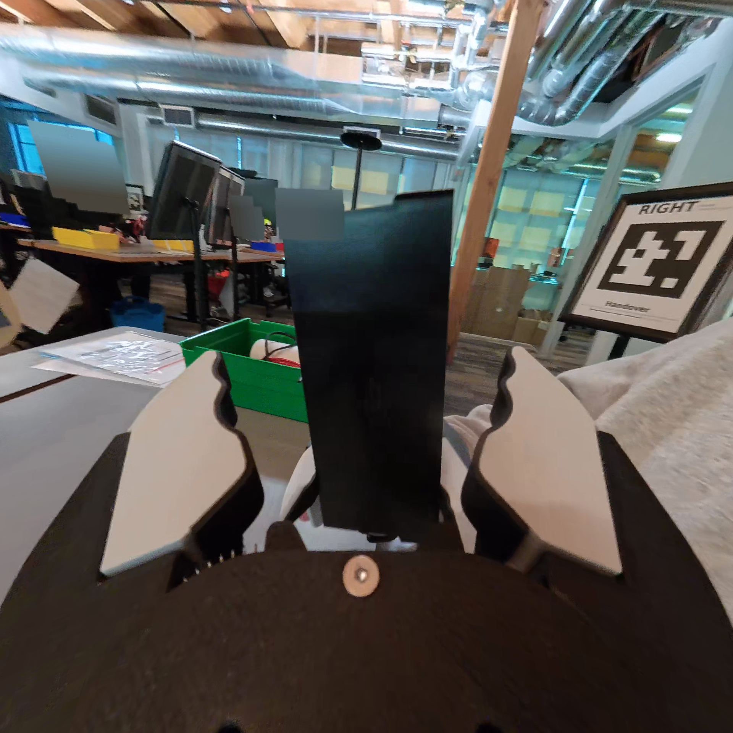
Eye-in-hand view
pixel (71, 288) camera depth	209.6 cm
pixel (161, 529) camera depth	6.0 cm
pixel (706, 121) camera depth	200.0 cm
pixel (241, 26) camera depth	414.4 cm
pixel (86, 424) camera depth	44.0 cm
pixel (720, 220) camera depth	56.5 cm
